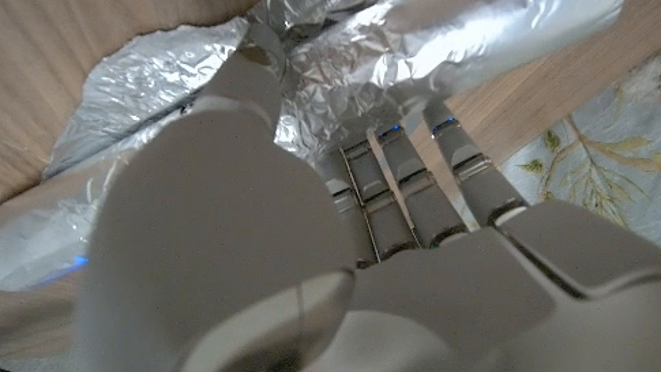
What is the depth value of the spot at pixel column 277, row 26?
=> The spot at pixel column 277, row 26 sits 12.1 centimetres from the camera.
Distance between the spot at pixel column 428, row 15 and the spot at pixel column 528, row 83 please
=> The actual distance between the spot at pixel column 428, row 15 and the spot at pixel column 528, row 83 is close to 19.1 centimetres.
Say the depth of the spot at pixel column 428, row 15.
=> The camera sees the spot at pixel column 428, row 15 at a depth of 10.9 centimetres.
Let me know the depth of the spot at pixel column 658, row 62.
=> The distance from the camera to the spot at pixel column 658, row 62 comes out to 26.0 centimetres.
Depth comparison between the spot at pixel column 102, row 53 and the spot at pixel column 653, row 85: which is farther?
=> Between the spot at pixel column 102, row 53 and the spot at pixel column 653, row 85, the one lying at greater depth is the spot at pixel column 653, row 85.
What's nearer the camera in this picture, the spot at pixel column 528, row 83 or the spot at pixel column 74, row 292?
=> For the spot at pixel column 528, row 83 versus the spot at pixel column 74, row 292, closer to the camera is the spot at pixel column 528, row 83.
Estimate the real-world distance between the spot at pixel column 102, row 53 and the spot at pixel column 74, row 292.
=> The actual distance between the spot at pixel column 102, row 53 and the spot at pixel column 74, row 292 is close to 30.1 centimetres.
